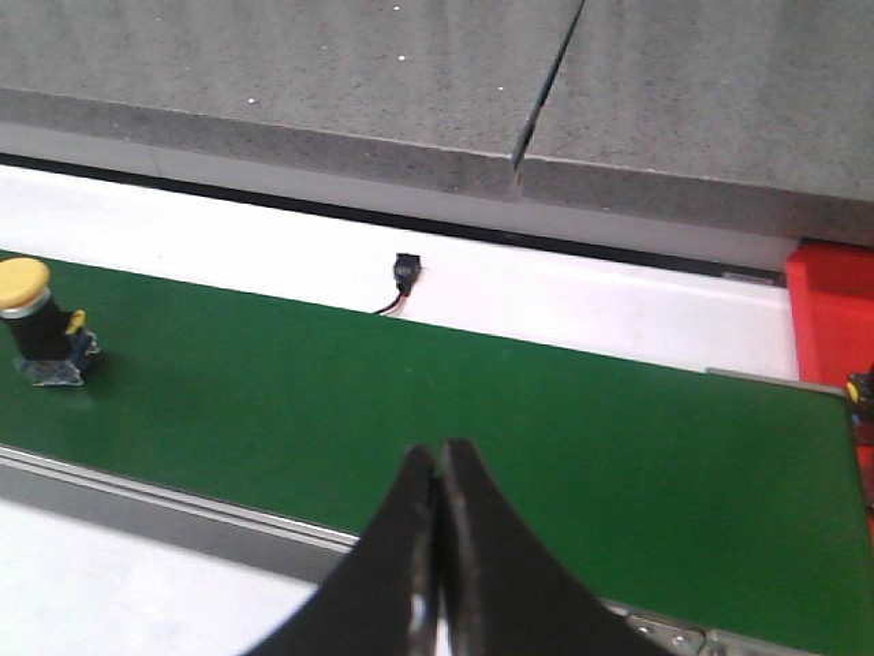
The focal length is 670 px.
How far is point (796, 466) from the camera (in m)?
0.349
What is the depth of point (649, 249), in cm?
56.3
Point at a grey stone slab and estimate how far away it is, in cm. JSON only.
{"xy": [714, 112], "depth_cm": 55.5}
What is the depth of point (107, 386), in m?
0.406
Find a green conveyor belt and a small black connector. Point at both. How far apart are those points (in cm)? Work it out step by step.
Green conveyor belt: at (699, 498), depth ≈ 33.8 cm
Small black connector: at (407, 265), depth ≈ 55.8 cm
Gap in the image plane ≈ 20.3 cm
Depth gap = 55.8 − 33.8 = 22.0 cm
Straight-line distance = √(gap in the image plane² + depth gap²) = √(20.3² + 22.0²) = 29.9 cm
